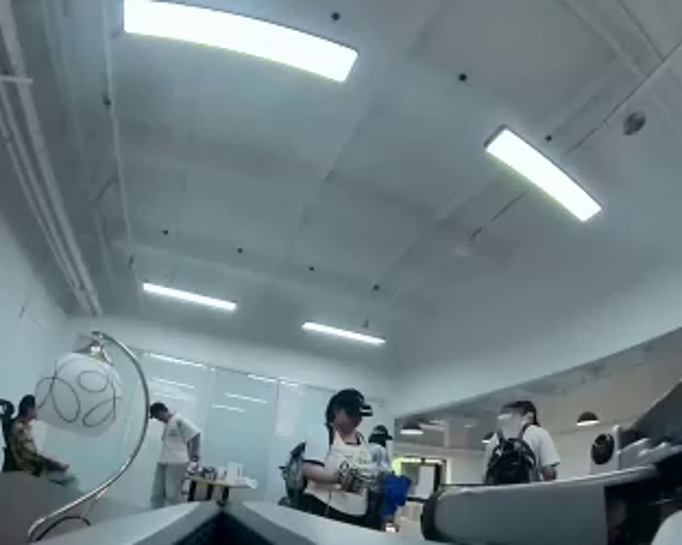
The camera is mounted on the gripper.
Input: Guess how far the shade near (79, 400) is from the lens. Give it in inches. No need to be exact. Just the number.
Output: 12
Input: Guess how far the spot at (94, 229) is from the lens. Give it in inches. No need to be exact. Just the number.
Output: 137
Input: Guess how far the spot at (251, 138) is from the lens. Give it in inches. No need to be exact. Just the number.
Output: 119
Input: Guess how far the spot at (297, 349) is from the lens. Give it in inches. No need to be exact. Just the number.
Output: 206
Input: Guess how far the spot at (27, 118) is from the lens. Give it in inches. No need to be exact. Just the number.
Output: 56
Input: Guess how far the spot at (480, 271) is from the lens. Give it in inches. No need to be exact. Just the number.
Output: 189
